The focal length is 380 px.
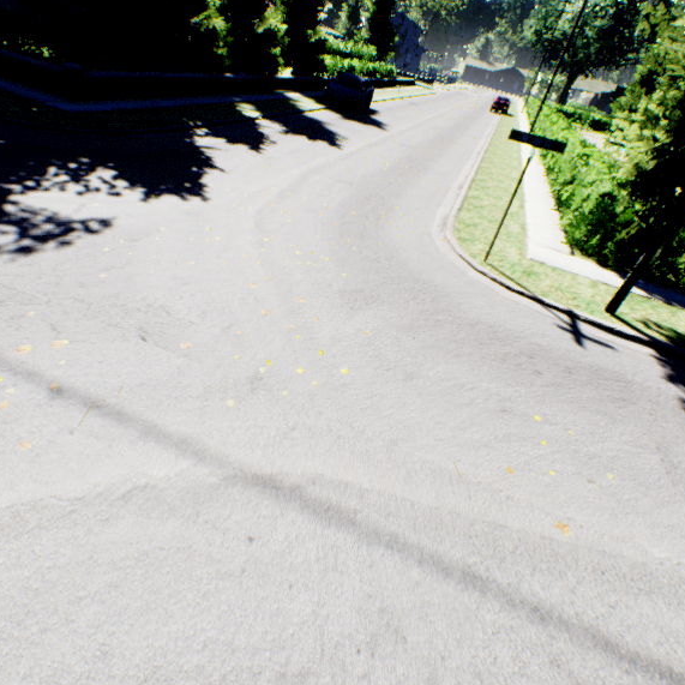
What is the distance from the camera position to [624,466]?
4.37 metres

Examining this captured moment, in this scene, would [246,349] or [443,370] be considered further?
[443,370]

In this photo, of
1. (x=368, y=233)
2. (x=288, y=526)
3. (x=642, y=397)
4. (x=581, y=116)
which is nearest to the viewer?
(x=288, y=526)

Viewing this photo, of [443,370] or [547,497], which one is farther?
[443,370]

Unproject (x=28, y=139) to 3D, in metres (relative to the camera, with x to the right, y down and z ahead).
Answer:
(-7.18, -4.67, 8.97)

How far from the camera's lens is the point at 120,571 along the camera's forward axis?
281cm

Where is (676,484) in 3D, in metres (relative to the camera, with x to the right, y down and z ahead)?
(3.83, 1.62, 4.30)

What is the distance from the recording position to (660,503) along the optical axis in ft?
13.3

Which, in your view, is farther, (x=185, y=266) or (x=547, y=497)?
(x=185, y=266)

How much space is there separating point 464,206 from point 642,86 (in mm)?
55439

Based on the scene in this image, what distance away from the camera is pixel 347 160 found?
13.1 meters

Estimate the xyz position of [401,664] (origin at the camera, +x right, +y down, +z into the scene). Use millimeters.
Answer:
(405, 2165, 2646)

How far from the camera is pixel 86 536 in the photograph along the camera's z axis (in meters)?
2.94

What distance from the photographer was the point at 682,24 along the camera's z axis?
15.5 ft

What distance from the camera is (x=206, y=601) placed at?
2749 mm

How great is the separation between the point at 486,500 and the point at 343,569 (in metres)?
1.55

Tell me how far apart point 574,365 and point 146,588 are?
5948 millimetres

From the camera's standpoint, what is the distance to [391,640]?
274cm

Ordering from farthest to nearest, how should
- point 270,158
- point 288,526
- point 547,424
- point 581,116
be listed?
point 581,116 > point 270,158 > point 547,424 > point 288,526

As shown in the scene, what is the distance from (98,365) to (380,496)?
3.24 m

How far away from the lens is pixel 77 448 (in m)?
3.46

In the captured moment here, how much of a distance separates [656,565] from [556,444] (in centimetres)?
135

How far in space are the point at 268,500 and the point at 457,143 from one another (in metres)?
22.1
